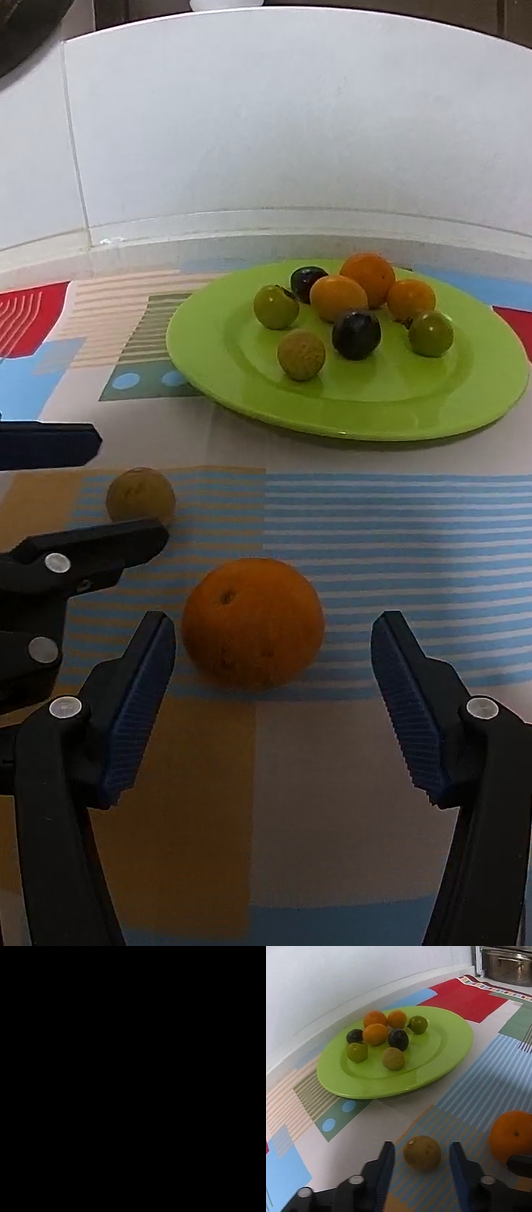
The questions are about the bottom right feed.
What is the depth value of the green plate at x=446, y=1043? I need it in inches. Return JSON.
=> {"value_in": 8.6}
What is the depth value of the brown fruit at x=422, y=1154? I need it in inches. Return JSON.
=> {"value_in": 4.7}
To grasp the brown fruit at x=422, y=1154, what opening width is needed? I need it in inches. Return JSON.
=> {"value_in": 1.0}
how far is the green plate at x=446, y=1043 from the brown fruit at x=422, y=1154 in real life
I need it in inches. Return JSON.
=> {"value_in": 5.9}
